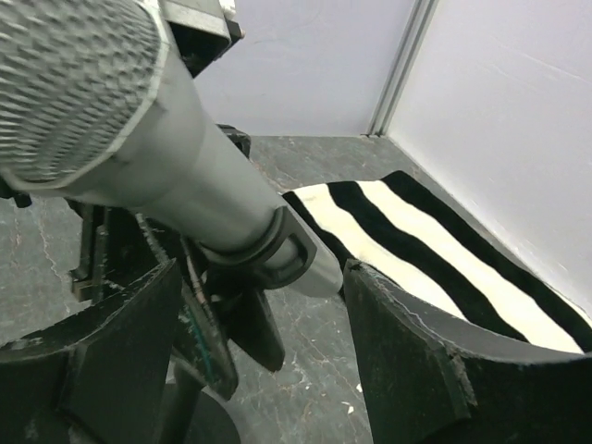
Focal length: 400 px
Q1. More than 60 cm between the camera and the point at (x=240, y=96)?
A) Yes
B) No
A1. A)

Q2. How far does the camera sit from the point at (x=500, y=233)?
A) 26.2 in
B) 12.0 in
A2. A)

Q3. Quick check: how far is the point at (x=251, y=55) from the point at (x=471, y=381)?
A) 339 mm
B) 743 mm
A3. B)

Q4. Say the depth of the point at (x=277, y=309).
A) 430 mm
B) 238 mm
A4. A)

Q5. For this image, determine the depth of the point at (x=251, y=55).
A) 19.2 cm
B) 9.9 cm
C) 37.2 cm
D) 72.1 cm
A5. D)

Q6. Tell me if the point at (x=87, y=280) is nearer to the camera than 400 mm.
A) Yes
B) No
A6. A)

